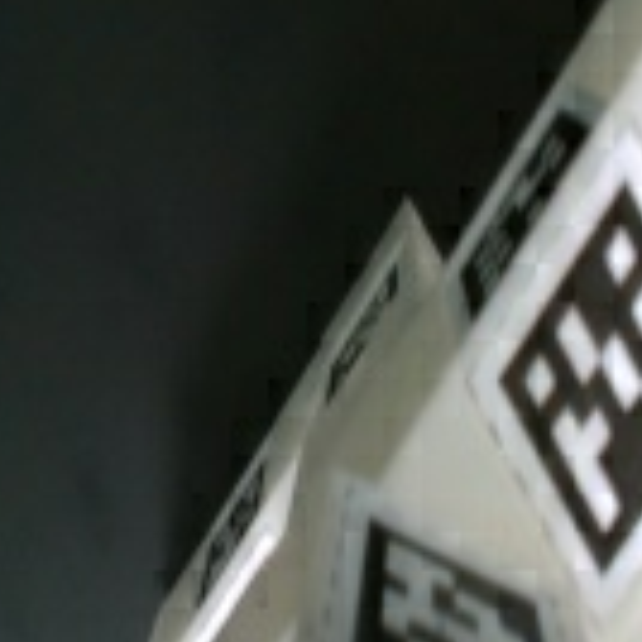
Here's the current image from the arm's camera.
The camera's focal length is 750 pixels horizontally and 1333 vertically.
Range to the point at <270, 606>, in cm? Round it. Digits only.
11
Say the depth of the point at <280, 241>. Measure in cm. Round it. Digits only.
19
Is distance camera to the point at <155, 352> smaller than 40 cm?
yes
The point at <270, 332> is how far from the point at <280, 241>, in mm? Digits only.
13
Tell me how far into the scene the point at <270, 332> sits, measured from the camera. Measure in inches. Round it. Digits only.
8
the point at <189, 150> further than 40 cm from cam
no
